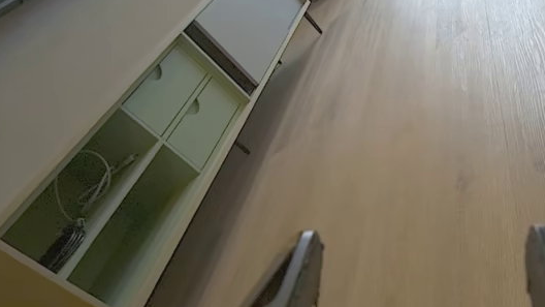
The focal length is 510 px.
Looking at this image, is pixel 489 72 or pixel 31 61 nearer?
pixel 489 72

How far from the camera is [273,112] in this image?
2392 mm

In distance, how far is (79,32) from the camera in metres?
2.17

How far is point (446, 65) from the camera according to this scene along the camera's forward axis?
139.4cm

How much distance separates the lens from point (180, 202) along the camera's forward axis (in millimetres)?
1686

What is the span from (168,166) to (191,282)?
1.202ft

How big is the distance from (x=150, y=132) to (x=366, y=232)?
0.80 m

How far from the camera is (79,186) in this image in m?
1.71

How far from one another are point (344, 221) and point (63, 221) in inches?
33.17

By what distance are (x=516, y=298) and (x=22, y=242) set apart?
131.2cm

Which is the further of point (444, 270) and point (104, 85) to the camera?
point (104, 85)

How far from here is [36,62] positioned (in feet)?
6.50

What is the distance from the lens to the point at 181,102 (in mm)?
1811

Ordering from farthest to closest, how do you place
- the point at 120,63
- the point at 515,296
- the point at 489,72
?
the point at 120,63
the point at 489,72
the point at 515,296

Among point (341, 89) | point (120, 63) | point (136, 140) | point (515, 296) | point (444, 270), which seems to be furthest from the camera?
point (120, 63)

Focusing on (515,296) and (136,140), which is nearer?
(515,296)

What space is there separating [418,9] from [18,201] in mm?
1410

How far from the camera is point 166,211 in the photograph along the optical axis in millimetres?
1719

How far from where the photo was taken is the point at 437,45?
1538 millimetres

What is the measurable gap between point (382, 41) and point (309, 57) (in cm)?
69.8

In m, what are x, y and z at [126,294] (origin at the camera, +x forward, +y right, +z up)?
(1.432, -0.354, -0.356)

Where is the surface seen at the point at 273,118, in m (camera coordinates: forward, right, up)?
(2.342, 0.010, 0.153)

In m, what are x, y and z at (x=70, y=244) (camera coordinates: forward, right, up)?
(1.412, -0.471, -0.222)
